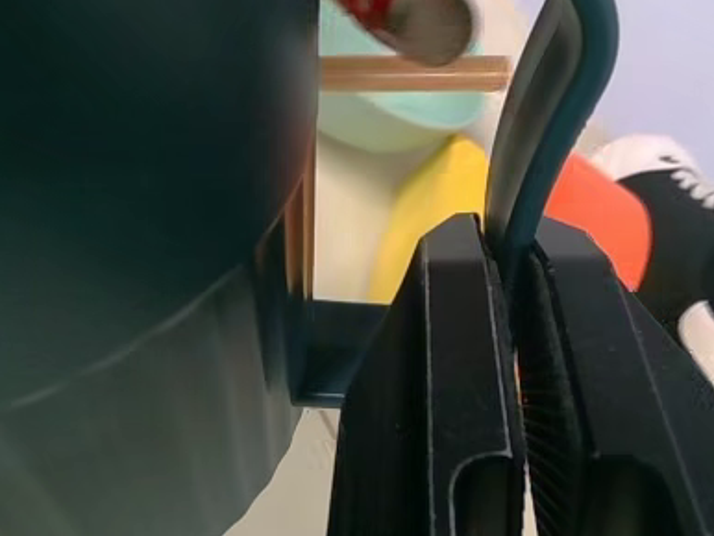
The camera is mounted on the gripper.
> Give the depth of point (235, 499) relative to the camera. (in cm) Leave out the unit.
11.4
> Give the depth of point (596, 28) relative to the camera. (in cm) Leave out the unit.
6.0
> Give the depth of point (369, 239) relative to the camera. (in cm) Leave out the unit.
38.5
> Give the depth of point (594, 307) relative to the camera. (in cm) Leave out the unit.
6.9
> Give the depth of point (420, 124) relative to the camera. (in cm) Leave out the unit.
37.3
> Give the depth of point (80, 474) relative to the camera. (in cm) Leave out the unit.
8.5
